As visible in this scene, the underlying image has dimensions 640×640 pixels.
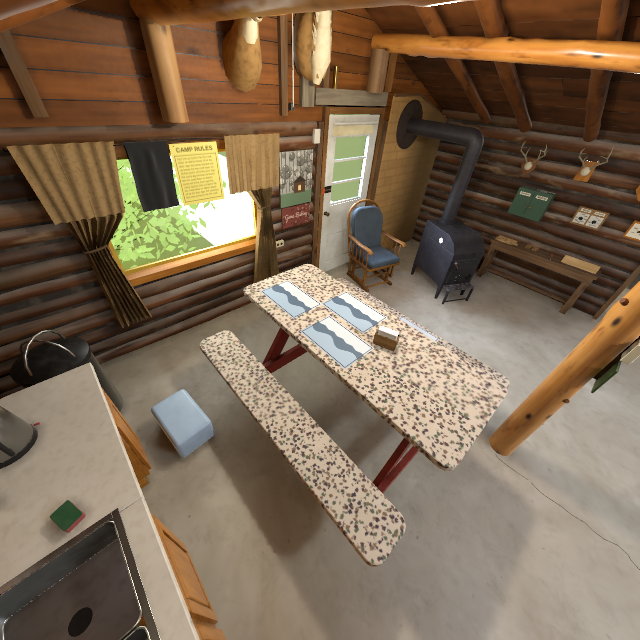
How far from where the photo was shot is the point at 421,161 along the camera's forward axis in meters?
4.286

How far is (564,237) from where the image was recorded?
3.720m

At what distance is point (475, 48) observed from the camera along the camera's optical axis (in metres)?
2.276

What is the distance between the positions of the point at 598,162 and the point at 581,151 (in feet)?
0.757

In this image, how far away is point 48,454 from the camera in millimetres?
1218

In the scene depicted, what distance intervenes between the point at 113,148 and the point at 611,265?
5331mm

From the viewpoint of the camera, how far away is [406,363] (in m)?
1.875

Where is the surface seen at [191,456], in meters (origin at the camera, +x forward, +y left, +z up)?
(2.118, 0.973, -1.034)

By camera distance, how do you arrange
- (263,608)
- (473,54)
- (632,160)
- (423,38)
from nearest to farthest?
(263,608)
(473,54)
(423,38)
(632,160)

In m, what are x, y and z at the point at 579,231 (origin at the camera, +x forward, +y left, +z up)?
(3.614, -3.353, 1.143)

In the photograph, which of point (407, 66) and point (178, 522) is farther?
point (407, 66)

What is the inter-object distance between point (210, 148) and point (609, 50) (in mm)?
2832

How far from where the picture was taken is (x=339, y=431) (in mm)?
2346

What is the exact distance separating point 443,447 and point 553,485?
4.762 feet

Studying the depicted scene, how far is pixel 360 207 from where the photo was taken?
369.5cm

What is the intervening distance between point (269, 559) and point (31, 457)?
136.2 centimetres

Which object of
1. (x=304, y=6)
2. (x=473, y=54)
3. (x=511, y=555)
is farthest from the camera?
(x=473, y=54)

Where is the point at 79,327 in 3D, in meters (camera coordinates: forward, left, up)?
(2.394, 2.058, -0.064)

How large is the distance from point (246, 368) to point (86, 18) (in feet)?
7.634

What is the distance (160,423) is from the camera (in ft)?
6.844

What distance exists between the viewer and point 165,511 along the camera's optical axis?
6.054 ft

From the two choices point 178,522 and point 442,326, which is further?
point 442,326

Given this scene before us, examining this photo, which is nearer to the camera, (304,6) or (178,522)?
(304,6)
